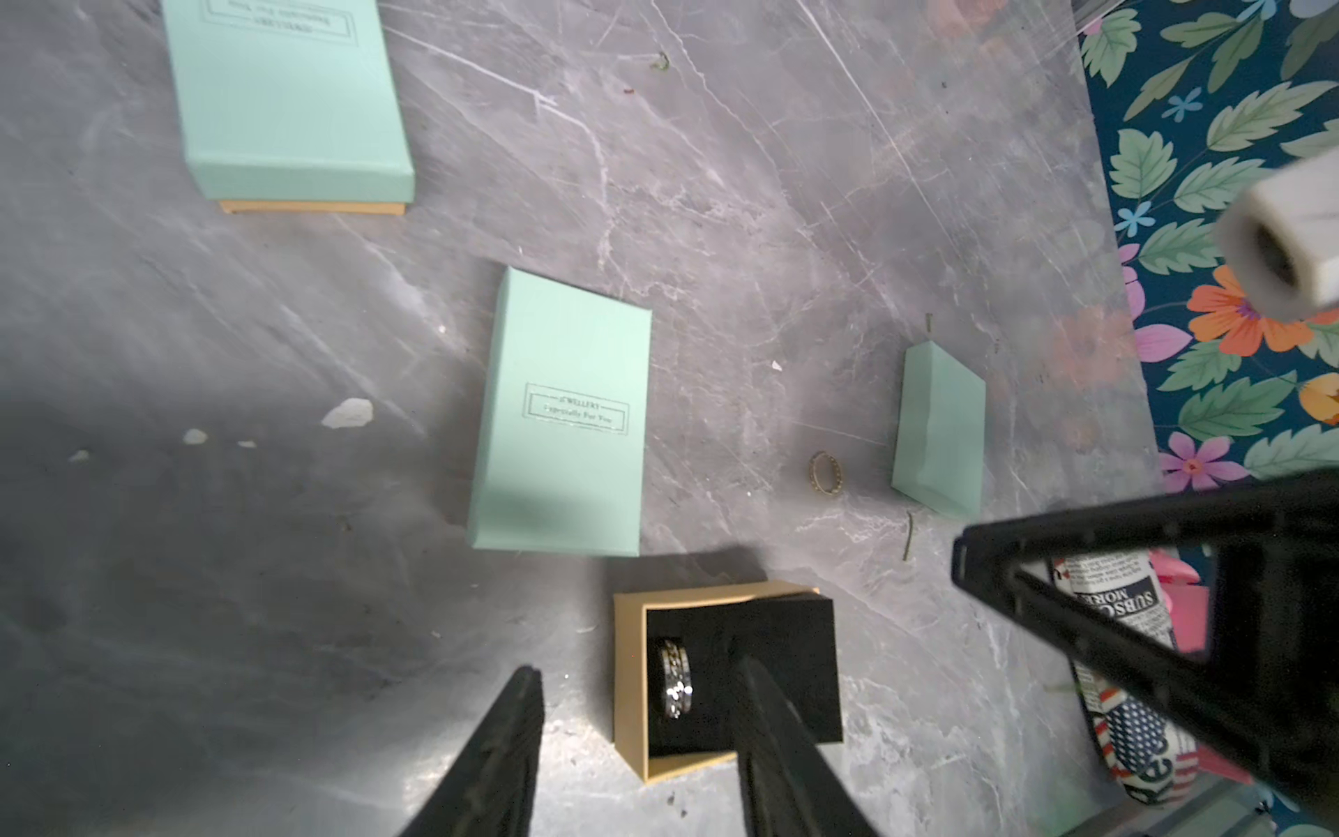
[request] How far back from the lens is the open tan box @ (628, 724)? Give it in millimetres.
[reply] Close to 153 millimetres.
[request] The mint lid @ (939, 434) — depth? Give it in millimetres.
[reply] I'd estimate 249 millimetres.
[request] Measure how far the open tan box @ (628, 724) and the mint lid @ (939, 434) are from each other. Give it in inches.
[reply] Best guess: 8.1 inches.
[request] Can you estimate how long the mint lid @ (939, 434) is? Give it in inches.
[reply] Looks like 3.3 inches.
